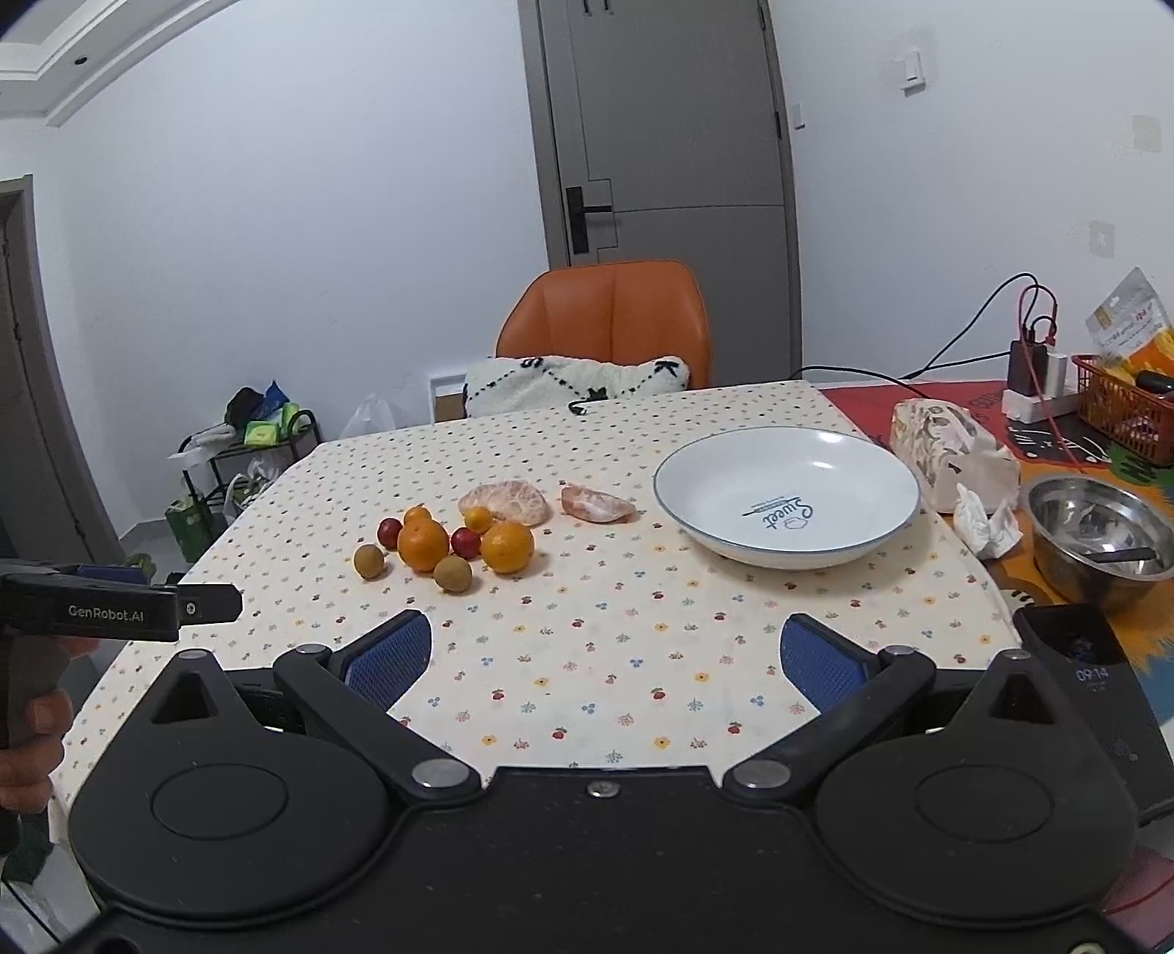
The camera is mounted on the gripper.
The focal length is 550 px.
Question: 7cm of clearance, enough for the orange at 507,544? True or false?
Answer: true

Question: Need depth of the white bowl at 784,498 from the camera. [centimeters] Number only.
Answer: 43.8

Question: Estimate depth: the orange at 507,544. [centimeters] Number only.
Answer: 38.4

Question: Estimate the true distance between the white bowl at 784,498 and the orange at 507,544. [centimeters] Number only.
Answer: 22.7

